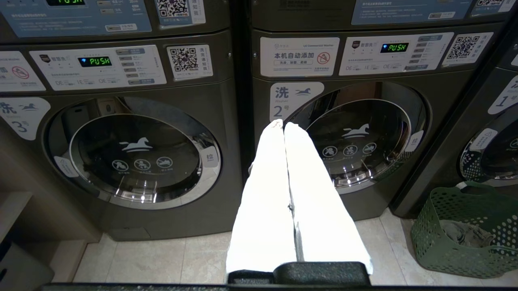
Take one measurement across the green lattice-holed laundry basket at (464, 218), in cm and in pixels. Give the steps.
True size ≈ 40.0 cm
Endpoints: (464, 182), (464, 275)
Apparent size = 275 - 182 = 93 px
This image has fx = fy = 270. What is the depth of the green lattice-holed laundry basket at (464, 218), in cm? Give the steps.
Distance from the camera = focal length × true size / apparent size = 270 × 40.0 / 93 = 116.1 cm
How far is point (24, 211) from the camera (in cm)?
111.4
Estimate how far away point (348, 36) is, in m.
0.63
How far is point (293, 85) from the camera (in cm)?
73.0
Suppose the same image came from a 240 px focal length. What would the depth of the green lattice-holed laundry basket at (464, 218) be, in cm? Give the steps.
Distance from the camera = focal length × true size / apparent size = 240 × 40.0 / 93 = 103.2 cm
